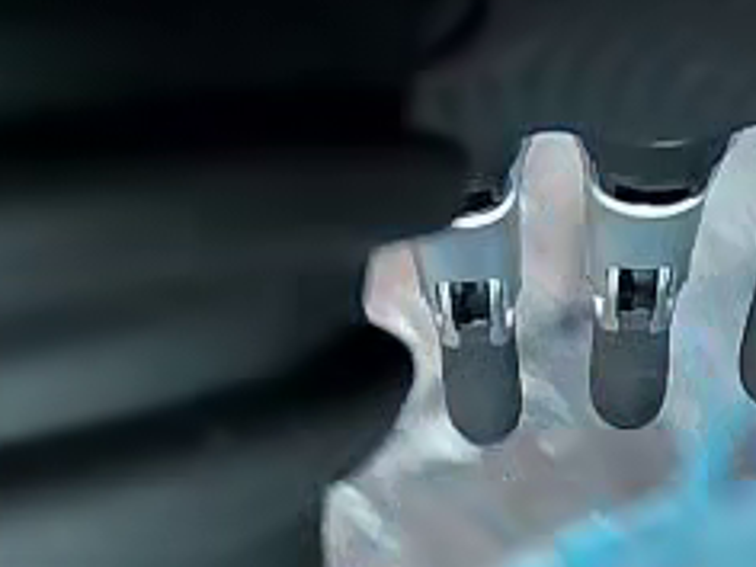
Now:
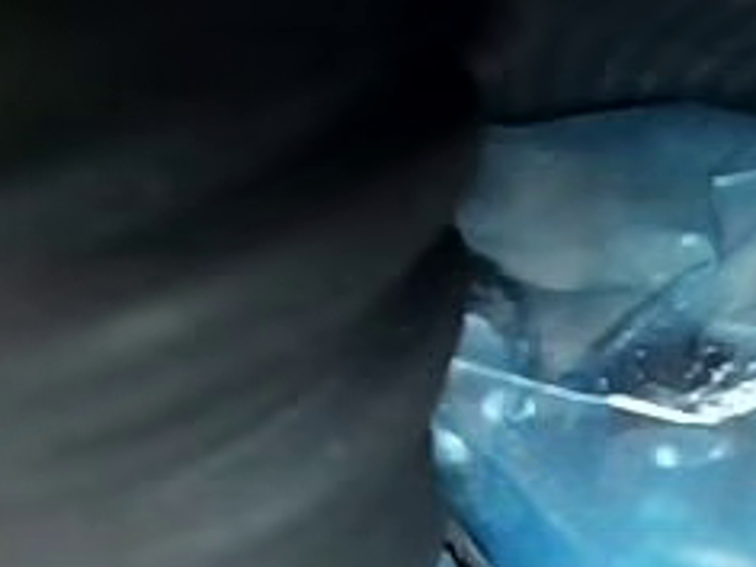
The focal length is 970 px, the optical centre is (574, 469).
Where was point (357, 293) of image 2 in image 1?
on the gripper
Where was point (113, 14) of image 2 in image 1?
on the gripper
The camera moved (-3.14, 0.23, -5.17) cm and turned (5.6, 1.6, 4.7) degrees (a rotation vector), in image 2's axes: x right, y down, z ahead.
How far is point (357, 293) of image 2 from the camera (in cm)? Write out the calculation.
Same point in image 1: it moves with the camera, so can't triangulate
Estimated depth ≈ 6.4 cm
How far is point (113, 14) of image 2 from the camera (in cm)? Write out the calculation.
Same point in image 1: it moves with the camera, so can't triangulate
Estimated depth ≈ 4.4 cm
